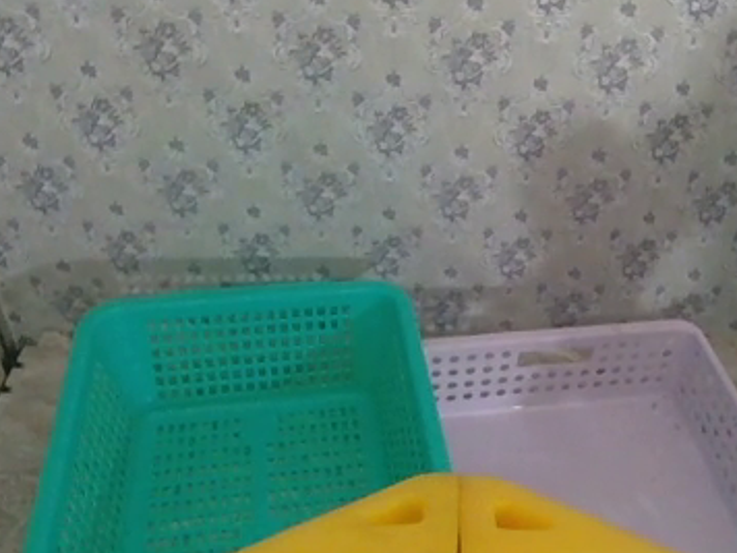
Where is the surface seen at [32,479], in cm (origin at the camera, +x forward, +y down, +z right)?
(67.9, 15.9, -26.3)

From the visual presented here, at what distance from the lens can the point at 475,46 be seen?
0.606 meters

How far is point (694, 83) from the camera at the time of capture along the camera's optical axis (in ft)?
2.033

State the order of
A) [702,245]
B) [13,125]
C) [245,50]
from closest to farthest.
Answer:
[245,50]
[13,125]
[702,245]

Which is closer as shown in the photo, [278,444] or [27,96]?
[27,96]

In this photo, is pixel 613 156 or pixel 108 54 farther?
pixel 613 156

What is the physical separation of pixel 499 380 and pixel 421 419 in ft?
0.458

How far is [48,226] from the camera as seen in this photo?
0.727 meters

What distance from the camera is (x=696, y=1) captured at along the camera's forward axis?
57.5 centimetres

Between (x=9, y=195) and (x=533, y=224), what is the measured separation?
447 mm

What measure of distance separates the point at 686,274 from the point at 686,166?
12.2 cm

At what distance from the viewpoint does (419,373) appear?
0.619 metres

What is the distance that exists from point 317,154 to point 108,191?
18.0cm

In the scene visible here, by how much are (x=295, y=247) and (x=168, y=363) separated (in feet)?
0.473

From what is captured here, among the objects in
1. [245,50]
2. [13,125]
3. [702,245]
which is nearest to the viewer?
[245,50]

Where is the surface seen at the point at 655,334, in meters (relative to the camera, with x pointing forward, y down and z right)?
(0.690, 0.051, 0.249)

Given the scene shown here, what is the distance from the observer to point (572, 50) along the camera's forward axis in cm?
60.5

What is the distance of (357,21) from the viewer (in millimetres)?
596

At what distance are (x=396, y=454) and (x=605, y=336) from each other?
0.207 m

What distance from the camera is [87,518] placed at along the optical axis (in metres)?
0.578

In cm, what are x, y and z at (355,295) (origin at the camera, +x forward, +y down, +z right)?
(68.9, 1.5, -1.0)

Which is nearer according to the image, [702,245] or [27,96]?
[27,96]

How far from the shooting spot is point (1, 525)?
0.651 m
